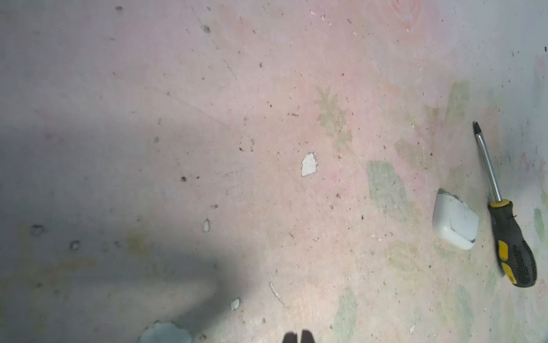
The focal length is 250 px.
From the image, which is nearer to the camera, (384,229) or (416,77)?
(384,229)

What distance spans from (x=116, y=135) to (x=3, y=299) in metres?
0.058

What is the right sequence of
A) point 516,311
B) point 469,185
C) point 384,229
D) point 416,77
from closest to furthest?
point 384,229 → point 416,77 → point 469,185 → point 516,311

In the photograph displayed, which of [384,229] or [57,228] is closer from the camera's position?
[57,228]

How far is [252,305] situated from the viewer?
0.116 m

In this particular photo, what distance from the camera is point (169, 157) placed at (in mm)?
107

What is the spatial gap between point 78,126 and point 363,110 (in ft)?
0.464

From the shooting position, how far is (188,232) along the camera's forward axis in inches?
4.23

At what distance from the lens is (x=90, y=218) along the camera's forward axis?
0.310 feet

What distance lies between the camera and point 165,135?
10.8 centimetres

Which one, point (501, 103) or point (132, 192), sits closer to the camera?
point (132, 192)

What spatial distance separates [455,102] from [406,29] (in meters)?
0.077

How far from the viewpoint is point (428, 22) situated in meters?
0.198

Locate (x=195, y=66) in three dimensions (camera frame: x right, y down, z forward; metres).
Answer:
(-0.033, -0.041, 0.116)

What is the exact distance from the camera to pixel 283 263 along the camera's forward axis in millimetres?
125

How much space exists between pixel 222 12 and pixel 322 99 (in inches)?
2.44

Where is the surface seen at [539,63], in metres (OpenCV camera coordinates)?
(0.341, -0.129, 0.309)

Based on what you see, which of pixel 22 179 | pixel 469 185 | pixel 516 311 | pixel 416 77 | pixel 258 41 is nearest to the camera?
pixel 22 179

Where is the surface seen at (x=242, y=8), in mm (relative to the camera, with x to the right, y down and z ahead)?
(-14, -71, 128)

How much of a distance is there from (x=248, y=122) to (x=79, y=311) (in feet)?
0.303

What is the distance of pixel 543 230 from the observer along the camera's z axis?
0.963 feet

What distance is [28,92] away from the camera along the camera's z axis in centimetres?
9.2
